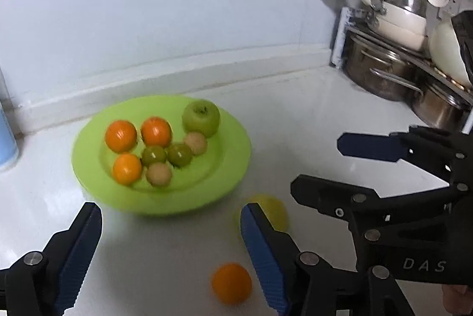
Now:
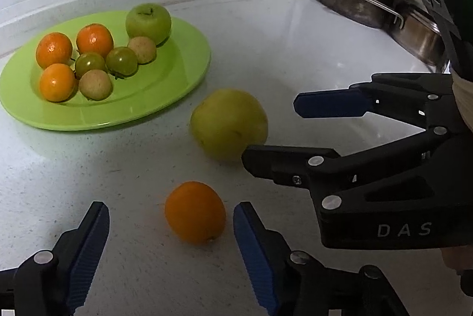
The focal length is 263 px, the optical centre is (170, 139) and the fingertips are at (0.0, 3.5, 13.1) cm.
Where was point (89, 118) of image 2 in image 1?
[153, 204]
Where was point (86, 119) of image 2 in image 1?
[151, 205]
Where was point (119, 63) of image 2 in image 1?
[178, 158]
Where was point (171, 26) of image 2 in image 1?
[220, 121]
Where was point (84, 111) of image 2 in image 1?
[150, 197]
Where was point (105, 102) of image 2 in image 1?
[167, 191]
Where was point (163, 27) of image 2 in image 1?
[214, 124]
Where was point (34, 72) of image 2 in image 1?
[103, 151]
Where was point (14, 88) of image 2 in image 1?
[84, 161]
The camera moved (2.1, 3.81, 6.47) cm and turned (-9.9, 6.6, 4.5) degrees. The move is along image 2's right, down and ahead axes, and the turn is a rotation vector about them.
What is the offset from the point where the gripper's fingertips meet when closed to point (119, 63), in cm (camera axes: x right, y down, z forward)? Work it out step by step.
Match in image 1: (178, 158)
Lens distortion: small
Corrected for the turn = (178, 158) rotated by (9.9, -6.6, -4.5) degrees = (147, 113)
Parallax in y = 113 - 63 = 50 px
Pixels from centre = 113 - 139 = -26 px
Depth = (focal length * move down - pixels from centre * move ahead) / parallax = (263 * 3.81 - (-26) * 6.47) / 50 = (1002.03 - (-168.22)) / 50 = 1170.25 / 50 = 23.4 cm
Right of the camera ~ -4.8 cm
Down from the camera ~ -7.1 cm
From the fingertips = (right, down, depth) - fingertips = (-4.8, -7.1, 23.4) - (0.0, 3.5, 13.1) = (-4.8, -10.6, 10.3) cm
If I closed now, would that point be between the fingertips? no
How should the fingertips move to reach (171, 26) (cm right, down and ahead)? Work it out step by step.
Match in image 1: (220, 121)
Lens distortion: too large to triangulate
Depth ~ 26.8 cm
Right of the camera ~ 0.1 cm
Down from the camera ~ -12.3 cm
From the fingertips = (right, down, depth) - fingertips = (0.1, -12.3, 26.8) - (0.0, 3.5, 13.1) = (0.1, -15.8, 13.7) cm
If I closed now, would that point be between the fingertips? no
